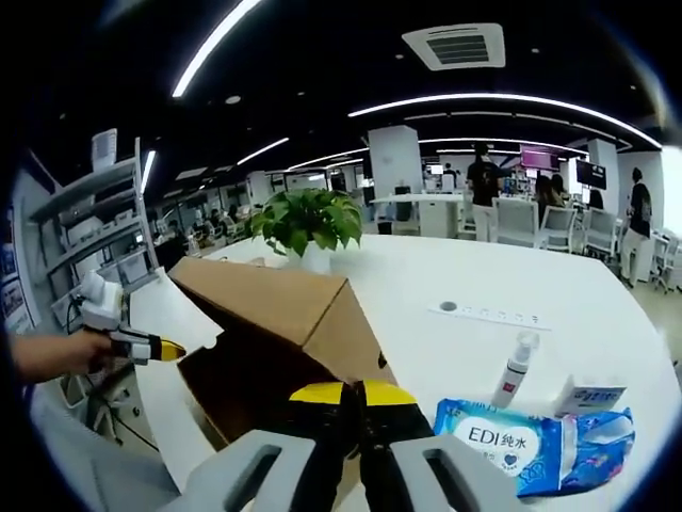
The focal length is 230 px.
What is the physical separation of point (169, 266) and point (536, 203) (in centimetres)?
358.2

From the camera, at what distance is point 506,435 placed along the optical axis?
0.15m

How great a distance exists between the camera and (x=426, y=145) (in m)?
5.57

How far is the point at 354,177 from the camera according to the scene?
580.6cm

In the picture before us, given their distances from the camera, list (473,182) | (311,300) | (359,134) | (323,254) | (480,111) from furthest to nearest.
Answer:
(359,134), (480,111), (473,182), (323,254), (311,300)

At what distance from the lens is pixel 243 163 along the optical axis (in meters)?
5.39

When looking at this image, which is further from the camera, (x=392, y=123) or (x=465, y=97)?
(x=392, y=123)

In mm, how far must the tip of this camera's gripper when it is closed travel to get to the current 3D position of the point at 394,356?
260

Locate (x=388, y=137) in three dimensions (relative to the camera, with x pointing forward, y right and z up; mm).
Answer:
(4978, 955, 3513)

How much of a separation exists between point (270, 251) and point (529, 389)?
1.23 m

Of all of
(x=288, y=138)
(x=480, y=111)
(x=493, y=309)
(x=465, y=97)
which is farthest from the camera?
(x=288, y=138)

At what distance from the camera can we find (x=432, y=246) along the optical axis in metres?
0.90

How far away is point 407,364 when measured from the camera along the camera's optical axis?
1.126 ft

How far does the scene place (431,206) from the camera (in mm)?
2913

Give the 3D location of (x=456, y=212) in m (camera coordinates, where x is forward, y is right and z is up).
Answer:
(3.025, 1.573, 0.912)

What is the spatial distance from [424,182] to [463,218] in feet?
9.54

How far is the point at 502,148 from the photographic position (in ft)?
14.84

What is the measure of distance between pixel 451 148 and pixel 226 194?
6.53 metres

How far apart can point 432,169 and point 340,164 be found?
8.380 feet

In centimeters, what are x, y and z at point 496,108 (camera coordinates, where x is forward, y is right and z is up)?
(310.6, 312.1, 357.3)

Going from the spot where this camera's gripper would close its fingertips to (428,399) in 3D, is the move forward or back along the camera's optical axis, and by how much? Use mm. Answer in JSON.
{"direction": "forward", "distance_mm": 141}

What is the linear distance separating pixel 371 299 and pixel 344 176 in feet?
19.28

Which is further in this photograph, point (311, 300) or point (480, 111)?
point (480, 111)

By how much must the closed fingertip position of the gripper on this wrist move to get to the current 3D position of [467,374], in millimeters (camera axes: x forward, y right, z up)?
(165, 169, -102)

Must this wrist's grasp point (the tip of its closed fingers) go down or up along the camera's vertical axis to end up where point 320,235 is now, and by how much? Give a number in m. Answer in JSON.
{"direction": "up", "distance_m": 0.164}

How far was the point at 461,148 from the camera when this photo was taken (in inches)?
202.71

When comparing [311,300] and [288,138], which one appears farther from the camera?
[288,138]
